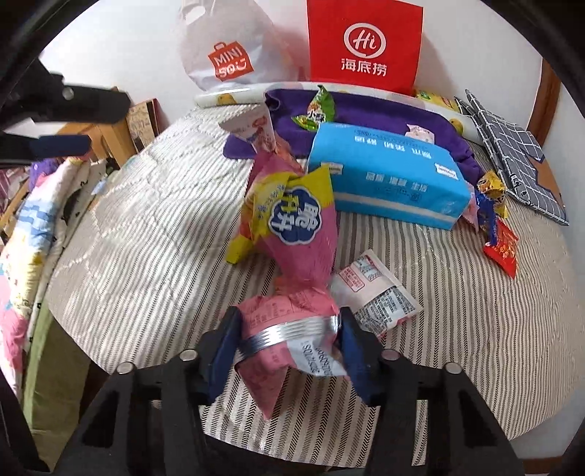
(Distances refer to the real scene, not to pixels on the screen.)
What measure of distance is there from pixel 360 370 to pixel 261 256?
0.134 meters

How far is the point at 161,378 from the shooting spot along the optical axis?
64 mm

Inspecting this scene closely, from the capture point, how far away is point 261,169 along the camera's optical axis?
0.579 feet

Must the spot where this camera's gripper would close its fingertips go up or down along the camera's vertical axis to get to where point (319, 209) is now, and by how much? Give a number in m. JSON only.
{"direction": "up", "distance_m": 0.066}

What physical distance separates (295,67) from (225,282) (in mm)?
490

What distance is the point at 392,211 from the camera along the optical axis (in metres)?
0.196

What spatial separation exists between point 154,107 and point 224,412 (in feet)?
2.986

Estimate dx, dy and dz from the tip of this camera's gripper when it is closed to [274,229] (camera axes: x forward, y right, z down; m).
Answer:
(0.008, -0.010, -0.052)

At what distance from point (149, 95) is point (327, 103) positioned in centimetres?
72.9

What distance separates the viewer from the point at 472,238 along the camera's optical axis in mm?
188

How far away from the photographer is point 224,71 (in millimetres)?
357

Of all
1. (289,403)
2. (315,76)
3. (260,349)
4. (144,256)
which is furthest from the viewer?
(315,76)

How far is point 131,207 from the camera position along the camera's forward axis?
24.5cm

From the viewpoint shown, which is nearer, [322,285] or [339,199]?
[322,285]

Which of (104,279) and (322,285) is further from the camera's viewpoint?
(104,279)

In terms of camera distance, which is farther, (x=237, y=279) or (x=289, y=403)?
(x=237, y=279)

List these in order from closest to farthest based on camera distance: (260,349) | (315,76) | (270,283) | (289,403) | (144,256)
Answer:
(260,349)
(289,403)
(270,283)
(144,256)
(315,76)

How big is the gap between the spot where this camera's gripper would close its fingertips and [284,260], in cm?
3.5

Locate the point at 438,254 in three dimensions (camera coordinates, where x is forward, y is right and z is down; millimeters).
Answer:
(177, 140, 0)

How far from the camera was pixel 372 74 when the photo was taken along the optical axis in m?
0.329

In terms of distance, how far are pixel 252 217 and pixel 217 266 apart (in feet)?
0.197

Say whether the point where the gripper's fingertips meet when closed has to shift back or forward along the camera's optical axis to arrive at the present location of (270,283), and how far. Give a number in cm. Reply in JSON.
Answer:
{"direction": "forward", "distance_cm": 4.6}

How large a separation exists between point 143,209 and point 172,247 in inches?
3.69

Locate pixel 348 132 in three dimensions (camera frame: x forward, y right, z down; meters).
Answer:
(0.191, 0.059, -0.118)

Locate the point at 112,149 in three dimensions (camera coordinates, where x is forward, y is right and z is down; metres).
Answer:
(0.641, -0.735, -0.438)

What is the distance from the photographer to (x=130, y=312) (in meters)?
0.166

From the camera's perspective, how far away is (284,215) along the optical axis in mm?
139
